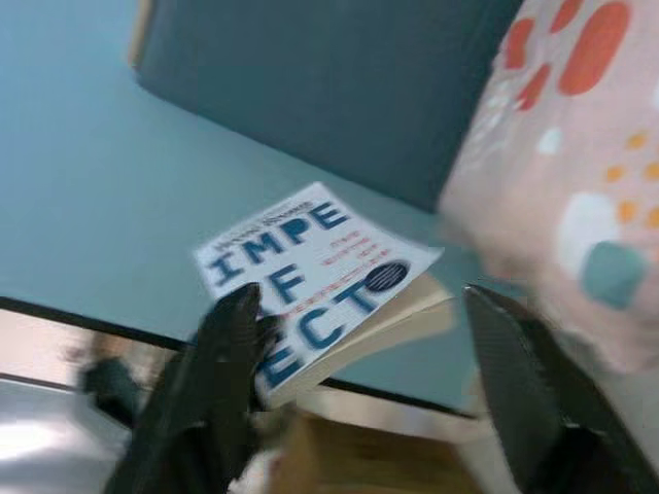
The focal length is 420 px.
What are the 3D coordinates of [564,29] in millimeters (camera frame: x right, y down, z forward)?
(217, -200, 389)

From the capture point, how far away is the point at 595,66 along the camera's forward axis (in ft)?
1.10

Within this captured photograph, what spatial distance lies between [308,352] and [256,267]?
0.395 feet

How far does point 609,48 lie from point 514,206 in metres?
0.14

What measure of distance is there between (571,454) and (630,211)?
0.31m

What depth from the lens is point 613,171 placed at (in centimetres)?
31.8

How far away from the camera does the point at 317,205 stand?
1.311ft

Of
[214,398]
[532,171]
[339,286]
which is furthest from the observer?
[532,171]

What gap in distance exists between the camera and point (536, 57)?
16.74 inches

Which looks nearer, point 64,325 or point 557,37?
point 557,37

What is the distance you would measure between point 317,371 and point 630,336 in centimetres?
25.1

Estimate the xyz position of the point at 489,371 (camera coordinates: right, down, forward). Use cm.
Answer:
(3.6, 2.9, 9.5)

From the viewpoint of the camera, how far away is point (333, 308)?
0.27 metres

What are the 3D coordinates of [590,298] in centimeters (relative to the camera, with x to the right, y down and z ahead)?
(20.7, 4.3, 33.4)

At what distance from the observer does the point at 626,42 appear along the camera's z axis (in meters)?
0.32

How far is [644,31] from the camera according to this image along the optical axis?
31.2 cm

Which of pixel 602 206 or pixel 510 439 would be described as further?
pixel 602 206

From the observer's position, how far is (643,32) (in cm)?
31.2

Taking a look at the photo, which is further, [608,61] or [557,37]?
[557,37]

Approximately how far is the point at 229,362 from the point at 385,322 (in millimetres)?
181

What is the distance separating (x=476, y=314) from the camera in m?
0.10

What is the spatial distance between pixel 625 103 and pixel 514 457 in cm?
33.1

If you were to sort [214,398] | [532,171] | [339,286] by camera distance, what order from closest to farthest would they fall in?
[214,398], [339,286], [532,171]
